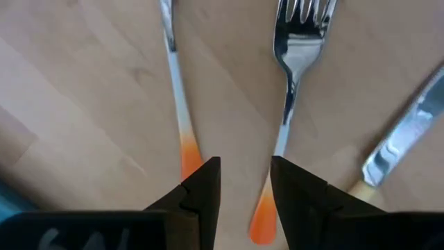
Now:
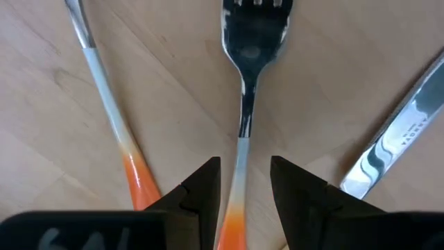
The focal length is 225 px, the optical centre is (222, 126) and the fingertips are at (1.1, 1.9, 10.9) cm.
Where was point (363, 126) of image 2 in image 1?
[381, 118]
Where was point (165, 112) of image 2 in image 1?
[221, 106]
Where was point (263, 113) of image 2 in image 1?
[302, 108]
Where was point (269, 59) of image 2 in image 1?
[309, 64]
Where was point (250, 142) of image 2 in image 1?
[289, 132]
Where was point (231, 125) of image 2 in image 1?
[275, 117]
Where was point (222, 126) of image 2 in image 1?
[267, 118]
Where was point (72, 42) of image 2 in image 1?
[155, 48]
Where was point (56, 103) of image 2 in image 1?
[132, 96]
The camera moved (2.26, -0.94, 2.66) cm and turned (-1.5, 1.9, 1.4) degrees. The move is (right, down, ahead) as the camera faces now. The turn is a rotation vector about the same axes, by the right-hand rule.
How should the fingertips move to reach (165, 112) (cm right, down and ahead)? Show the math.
Same point in image 1: (221, 106)
Lens distortion: small
With the camera's turn undone = (221, 106) rotated by (1.5, -1.9, -1.4) degrees = (213, 100)
Shift in x = 213 - 165 = 48 px
Pixels from centre = 213 - 222 = -9 px
Depth = (focal length * move right - pixels from centre * move ahead) / shift = (225 * 2.26 - (-9) * 2.66) / 48 = (508.5 - (-23.94)) / 48 = 532.44 / 48 = 11.1 cm
Right of the camera = (x - centre x) * depth / focal length = (165 - 222) * 11.1 / 225 = -2.8 cm
Down from the camera = (y - centre y) * depth / focal length = (112 - 126) * 11.1 / 225 = -0.7 cm
From the fingertips = (right, down, depth) - fingertips = (-2.8, -0.7, 11.1) - (1.1, 1.9, 10.9) = (-3.9, -2.6, 0.2) cm
If I closed now, would that point be between the fingertips? no
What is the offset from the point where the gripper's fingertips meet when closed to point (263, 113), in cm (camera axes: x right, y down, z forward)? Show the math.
Same point in image 1: (302, 108)
Lens distortion: small
With the camera's turn undone = (302, 108) rotated by (1.5, -1.9, -1.4) degrees = (293, 100)
Shift in x = 293 - 263 = 30 px
Pixels from centre = 293 - 222 = 71 px
Depth = (focal length * move right - pixels from centre * move ahead) / shift = (225 * 2.26 - 71 * 2.66) / 30 = (508.5 - 188.86) / 30 = 319.64 / 30 = 10.7 cm
Right of the camera = (x - centre x) * depth / focal length = (263 - 222) * 10.7 / 225 = 1.9 cm
Down from the camera = (y - centre y) * depth / focal length = (113 - 126) * 10.7 / 225 = -0.6 cm
From the fingertips = (right, down, depth) - fingertips = (1.9, -0.6, 10.7) - (1.1, 1.9, 10.9) = (0.8, -2.5, -0.2) cm
If I closed now, would that point be between the fingertips? no
